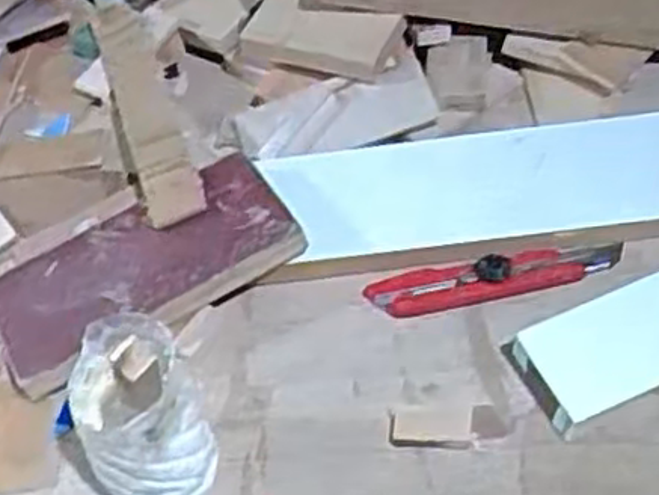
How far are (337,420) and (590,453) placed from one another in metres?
0.146

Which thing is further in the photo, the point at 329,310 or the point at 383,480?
the point at 329,310

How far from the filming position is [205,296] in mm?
615

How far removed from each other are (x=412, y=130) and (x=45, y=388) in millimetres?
307

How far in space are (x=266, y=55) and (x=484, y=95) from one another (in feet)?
0.554

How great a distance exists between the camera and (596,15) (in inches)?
29.31

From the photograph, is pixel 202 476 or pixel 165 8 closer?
pixel 202 476

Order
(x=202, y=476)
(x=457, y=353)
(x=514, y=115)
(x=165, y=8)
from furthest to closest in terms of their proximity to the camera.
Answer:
(x=165, y=8) > (x=514, y=115) > (x=457, y=353) > (x=202, y=476)

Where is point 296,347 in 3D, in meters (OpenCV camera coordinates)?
(-0.021, 0.063, 0.623)

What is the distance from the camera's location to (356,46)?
735mm

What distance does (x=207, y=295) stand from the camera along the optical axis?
0.617m

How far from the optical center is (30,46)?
83.3 cm

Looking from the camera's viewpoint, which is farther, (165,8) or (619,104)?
(165,8)

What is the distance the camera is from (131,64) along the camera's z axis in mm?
780

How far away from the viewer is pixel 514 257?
2.071 feet

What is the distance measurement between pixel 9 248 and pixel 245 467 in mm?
240

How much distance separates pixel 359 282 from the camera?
64.1cm

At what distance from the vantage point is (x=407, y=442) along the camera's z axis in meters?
0.564

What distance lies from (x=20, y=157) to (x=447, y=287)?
33.8cm

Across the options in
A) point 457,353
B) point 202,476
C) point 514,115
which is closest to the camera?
point 202,476

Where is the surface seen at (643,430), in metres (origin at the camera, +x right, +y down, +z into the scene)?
(0.178, 0.104, 0.562)

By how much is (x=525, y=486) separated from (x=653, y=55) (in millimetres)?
366

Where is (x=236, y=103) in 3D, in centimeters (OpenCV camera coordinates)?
(-7.2, -11.0, 75.8)
